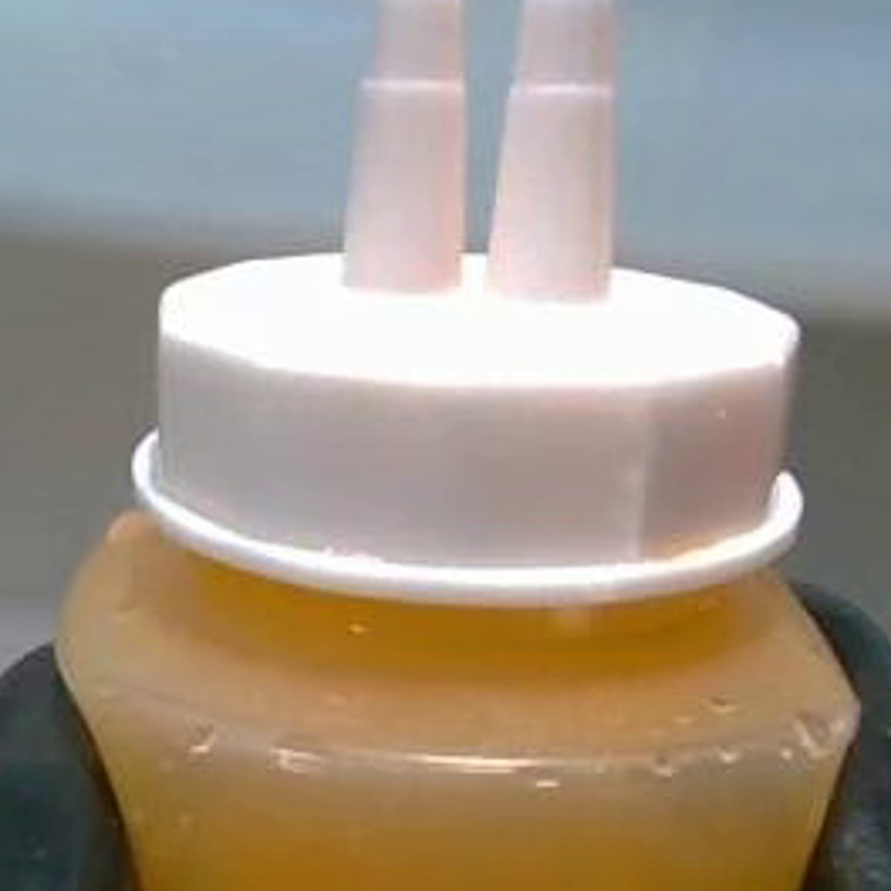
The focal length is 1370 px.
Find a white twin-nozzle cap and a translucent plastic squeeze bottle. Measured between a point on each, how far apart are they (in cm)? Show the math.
White twin-nozzle cap: at (534, 420), depth ≈ 6.0 cm
Translucent plastic squeeze bottle: at (467, 713), depth ≈ 6.1 cm
Gap across the image ≈ 1.3 cm
Depth gap = 6.1 − 6.0 = 0.1 cm
Distance = √(gap across the image² + depth gap²) = √(1.3² + 0.1²) = 1.3 cm
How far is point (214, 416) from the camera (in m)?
0.07
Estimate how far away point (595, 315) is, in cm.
6.6
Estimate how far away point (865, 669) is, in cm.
7.6
